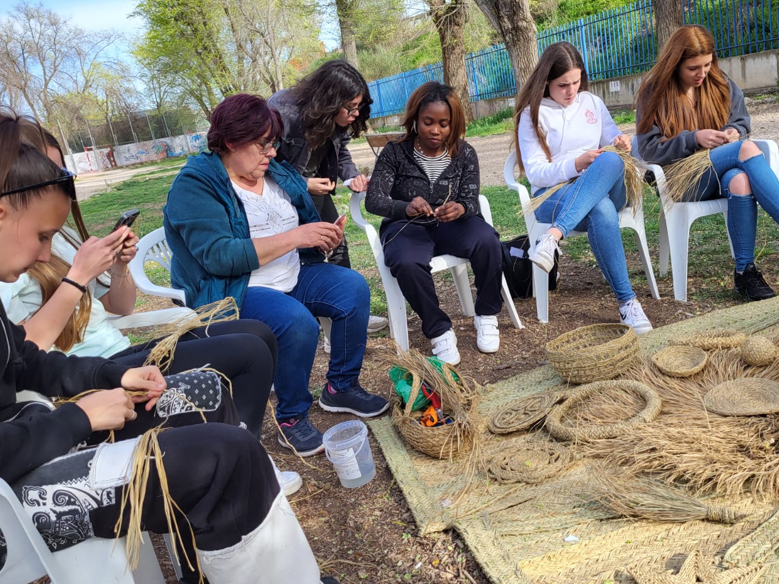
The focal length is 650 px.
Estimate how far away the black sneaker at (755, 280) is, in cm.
342.8
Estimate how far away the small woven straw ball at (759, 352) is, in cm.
254.3
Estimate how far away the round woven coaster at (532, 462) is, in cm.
223.0
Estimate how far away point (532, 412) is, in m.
2.56
